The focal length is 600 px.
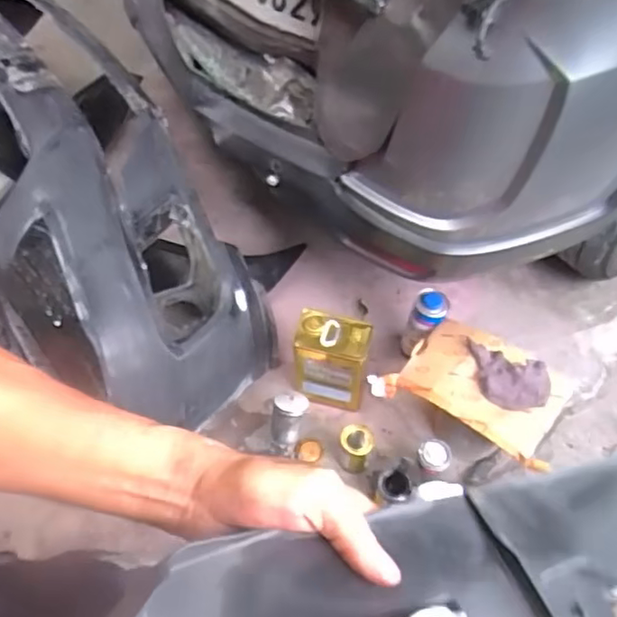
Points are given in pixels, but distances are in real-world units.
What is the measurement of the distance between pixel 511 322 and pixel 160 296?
91.2cm

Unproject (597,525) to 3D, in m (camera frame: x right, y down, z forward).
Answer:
(0.183, 0.138, 0.362)

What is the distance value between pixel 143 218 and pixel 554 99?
0.851 m

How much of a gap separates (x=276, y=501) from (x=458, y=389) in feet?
3.265

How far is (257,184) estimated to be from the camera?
5.732ft

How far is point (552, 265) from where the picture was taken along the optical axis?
1643 mm

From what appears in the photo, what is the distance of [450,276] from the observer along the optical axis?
46.90 inches

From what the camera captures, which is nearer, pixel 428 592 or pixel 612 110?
pixel 428 592

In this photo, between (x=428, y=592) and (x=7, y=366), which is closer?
(x=428, y=592)

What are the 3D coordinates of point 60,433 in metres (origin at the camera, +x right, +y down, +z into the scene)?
(-0.142, 0.073, 0.346)

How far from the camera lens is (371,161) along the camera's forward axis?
3.694ft

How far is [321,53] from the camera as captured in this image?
1.269 metres

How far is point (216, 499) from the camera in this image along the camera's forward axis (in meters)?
0.327

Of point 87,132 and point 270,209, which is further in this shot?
point 270,209

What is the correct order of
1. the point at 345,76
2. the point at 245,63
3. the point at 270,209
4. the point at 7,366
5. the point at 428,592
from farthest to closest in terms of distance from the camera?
the point at 270,209, the point at 245,63, the point at 345,76, the point at 7,366, the point at 428,592

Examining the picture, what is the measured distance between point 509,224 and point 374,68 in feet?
1.243

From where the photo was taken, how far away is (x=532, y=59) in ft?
2.739

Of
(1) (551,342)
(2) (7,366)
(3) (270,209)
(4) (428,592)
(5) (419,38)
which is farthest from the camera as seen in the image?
(3) (270,209)

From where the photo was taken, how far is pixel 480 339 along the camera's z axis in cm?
130.5

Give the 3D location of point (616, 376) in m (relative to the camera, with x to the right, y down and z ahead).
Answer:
(0.785, 0.174, 1.485)

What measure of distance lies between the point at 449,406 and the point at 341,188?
49.3 centimetres

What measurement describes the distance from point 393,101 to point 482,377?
578mm

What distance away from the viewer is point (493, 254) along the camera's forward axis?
1.138 metres
